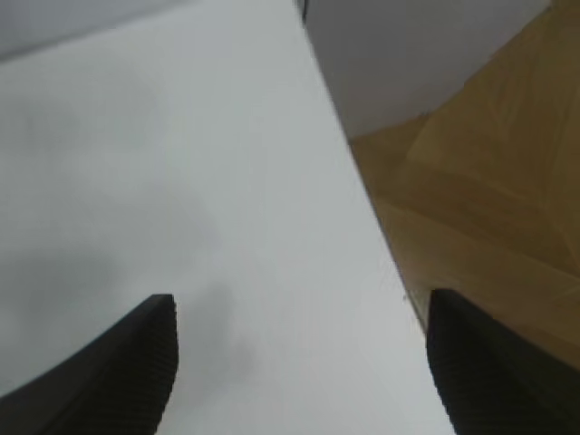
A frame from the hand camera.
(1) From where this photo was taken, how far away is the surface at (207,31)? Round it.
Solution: It's about 46 cm away.
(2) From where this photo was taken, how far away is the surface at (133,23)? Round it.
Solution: It's about 46 cm away.
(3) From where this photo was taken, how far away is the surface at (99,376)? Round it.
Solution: It's about 8 cm away.
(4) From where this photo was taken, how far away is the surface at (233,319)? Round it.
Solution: It's about 38 cm away.
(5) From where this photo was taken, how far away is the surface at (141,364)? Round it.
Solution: It's about 10 cm away.
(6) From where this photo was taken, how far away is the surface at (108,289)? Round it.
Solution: It's about 38 cm away.
